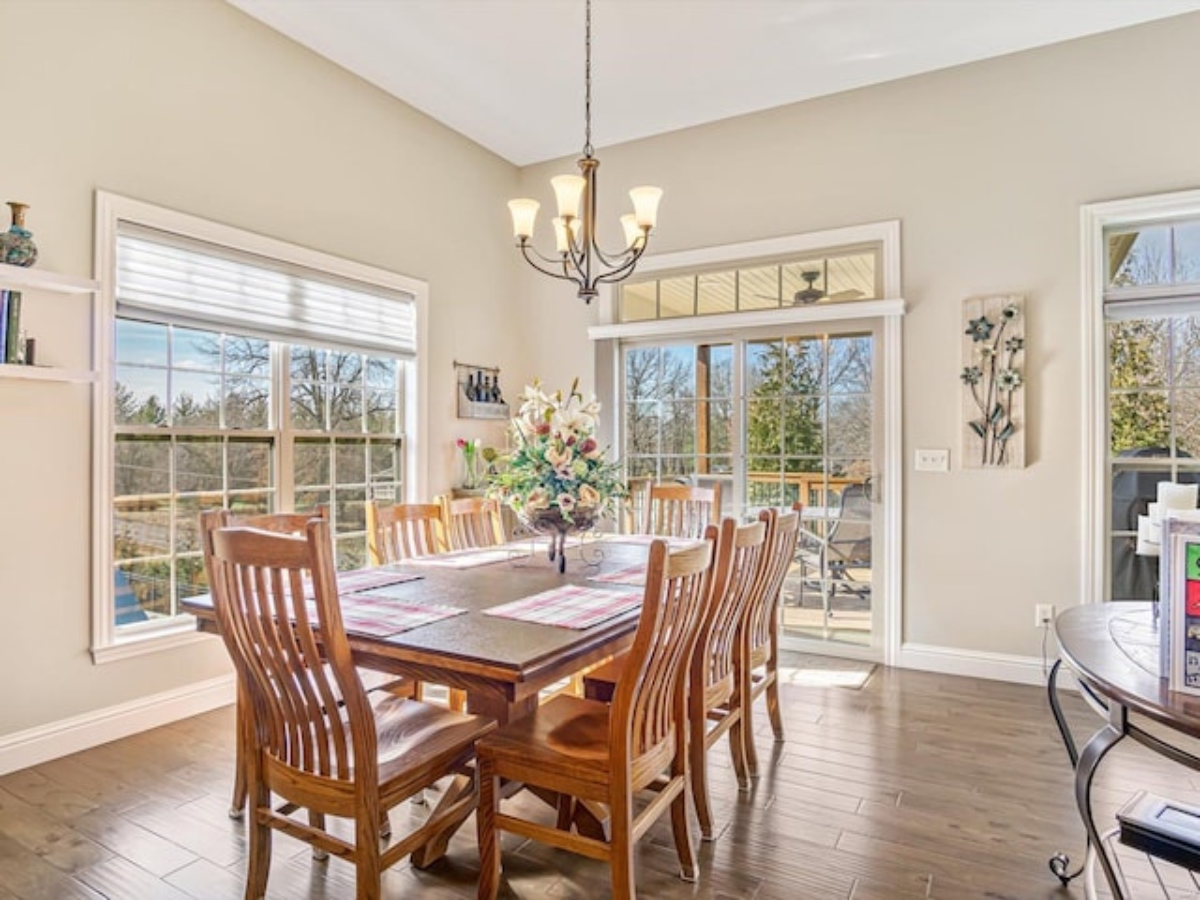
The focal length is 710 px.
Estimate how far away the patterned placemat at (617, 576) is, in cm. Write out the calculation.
Edges: (587, 578), (645, 581)
True span: about 21.0 cm
Apparent span = sqrt((645 - 587)^2 + (581 - 578)^2) = 58 px
Depth = focal length * true span / apparent span = 710 * 21.0 / 58 = 257.1 cm
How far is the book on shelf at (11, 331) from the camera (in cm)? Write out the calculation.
Edges: (10, 290), (9, 363)
True span: about 27.4 cm
Apparent span = sqrt((10 - 9)^2 + (363 - 290)^2) = 73 px
Depth = focal length * true span / apparent span = 710 * 27.4 / 73 = 266.5 cm
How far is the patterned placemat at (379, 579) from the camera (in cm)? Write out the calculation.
Edges: (337, 586), (420, 576)
True span: about 30.4 cm
Apparent span = sqrt((420 - 337)^2 + (586 - 576)^2) = 84 px
Depth = focal length * true span / apparent span = 710 * 30.4 / 84 = 257.0 cm
